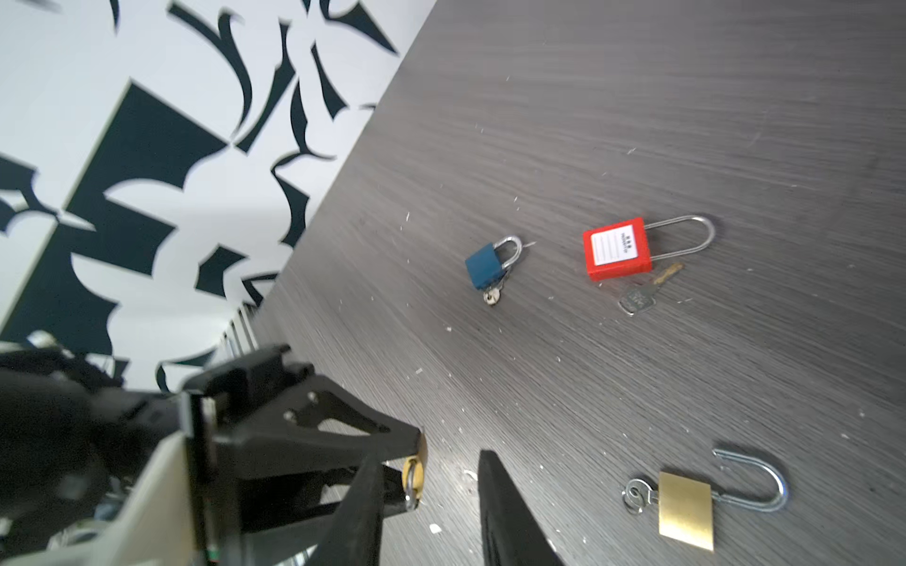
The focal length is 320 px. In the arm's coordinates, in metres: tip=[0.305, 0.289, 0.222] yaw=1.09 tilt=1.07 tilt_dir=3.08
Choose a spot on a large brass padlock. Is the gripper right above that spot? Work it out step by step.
Large brass padlock: pixel (684, 498)
Where the gripper would land: (588, 457)
Error right in the image ≈ 0.054 m
Error up in the image ≈ -0.021 m
Image right, in the arm's axes = (cos(yaw), sin(yaw)) = (cos(1.09), sin(1.09)) = (0.462, 0.887)
Image up, in the arm's axes = (-sin(yaw), cos(yaw)) = (-0.887, 0.462)
Move = error right * image right + error up * image up = 0.054 * (0.462, 0.887) + (-0.021) * (-0.887, 0.462) = (0.044, 0.038) m
Target = tip + move = (0.305, 0.289) + (0.044, 0.038) = (0.349, 0.327) m
Distance to move = sqrt(0.044^2 + 0.038^2) = 0.058 m
Lined up (within 0.02 m)? 0.058 >= 0.02, so no
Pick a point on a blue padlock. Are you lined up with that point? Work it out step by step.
Blue padlock: pixel (486, 268)
Where the gripper would land: (588, 457)
Error right in the image ≈ -0.062 m
Error up in the image ≈ 0.167 m
Image right, in the arm's axes = (cos(yaw), sin(yaw)) = (cos(1.09), sin(1.09)) = (0.462, 0.887)
Image up, in the arm's axes = (-sin(yaw), cos(yaw)) = (-0.887, 0.462)
Move = error right * image right + error up * image up = -0.062 * (0.462, 0.887) + 0.167 * (-0.887, 0.462) = (-0.177, 0.022) m
Target = tip + move = (0.305, 0.289) + (-0.177, 0.022) = (0.128, 0.311) m
Distance to move = sqrt((-0.177)^2 + 0.022^2) = 0.178 m
Lined up (within 0.02 m)? 0.178 >= 0.02, so no
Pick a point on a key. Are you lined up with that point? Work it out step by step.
Key: pixel (637, 301)
Where the gripper would land: (588, 457)
Error right in the image ≈ 0.060 m
Error up in the image ≈ 0.106 m
Image right, in the arm's axes = (cos(yaw), sin(yaw)) = (cos(1.09), sin(1.09)) = (0.462, 0.887)
Image up, in the arm's axes = (-sin(yaw), cos(yaw)) = (-0.887, 0.462)
Move = error right * image right + error up * image up = 0.060 * (0.462, 0.887) + 0.106 * (-0.887, 0.462) = (-0.066, 0.102) m
Target = tip + move = (0.305, 0.289) + (-0.066, 0.102) = (0.239, 0.391) m
Distance to move = sqrt((-0.066)^2 + 0.102^2) = 0.121 m
Lined up (within 0.02 m)? 0.121 >= 0.02, so no
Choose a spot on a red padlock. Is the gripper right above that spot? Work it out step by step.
Red padlock: pixel (618, 254)
Where the gripper would land: (588, 457)
Error right in the image ≈ 0.056 m
Error up in the image ≈ 0.139 m
Image right, in the arm's axes = (cos(yaw), sin(yaw)) = (cos(1.09), sin(1.09)) = (0.462, 0.887)
Image up, in the arm's axes = (-sin(yaw), cos(yaw)) = (-0.887, 0.462)
Move = error right * image right + error up * image up = 0.056 * (0.462, 0.887) + 0.139 * (-0.887, 0.462) = (-0.097, 0.114) m
Target = tip + move = (0.305, 0.289) + (-0.097, 0.114) = (0.208, 0.403) m
Distance to move = sqrt((-0.097)^2 + 0.114^2) = 0.150 m
Lined up (within 0.02 m)? 0.150 >= 0.02, so no
